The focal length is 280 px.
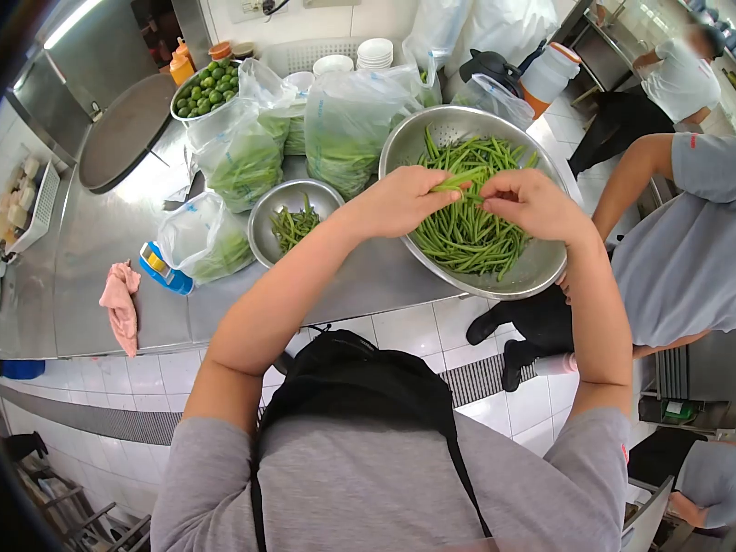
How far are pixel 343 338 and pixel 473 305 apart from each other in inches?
41.17

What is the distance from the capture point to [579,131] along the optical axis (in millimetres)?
1851

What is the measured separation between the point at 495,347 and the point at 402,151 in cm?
125.9

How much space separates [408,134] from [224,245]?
1.055 feet

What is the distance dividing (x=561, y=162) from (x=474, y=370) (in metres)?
1.164

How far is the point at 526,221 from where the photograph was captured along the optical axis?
23.2 cm

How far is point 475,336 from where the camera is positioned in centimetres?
135.2

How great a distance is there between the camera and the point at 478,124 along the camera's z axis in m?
0.435

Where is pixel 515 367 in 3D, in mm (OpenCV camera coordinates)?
(759, 486, 1284)

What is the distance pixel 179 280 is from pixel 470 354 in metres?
1.306

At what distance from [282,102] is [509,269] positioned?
450mm

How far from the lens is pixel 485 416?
129.8 centimetres

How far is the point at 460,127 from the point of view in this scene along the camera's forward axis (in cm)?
43.9

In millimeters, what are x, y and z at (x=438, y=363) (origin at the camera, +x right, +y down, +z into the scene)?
(344, 438, 1336)

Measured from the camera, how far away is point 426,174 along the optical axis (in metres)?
0.244

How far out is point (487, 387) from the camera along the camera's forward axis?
1403 millimetres

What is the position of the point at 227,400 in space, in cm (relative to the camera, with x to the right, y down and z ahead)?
(-13.1, 11.2, 21.7)

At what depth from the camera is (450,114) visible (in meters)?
0.406
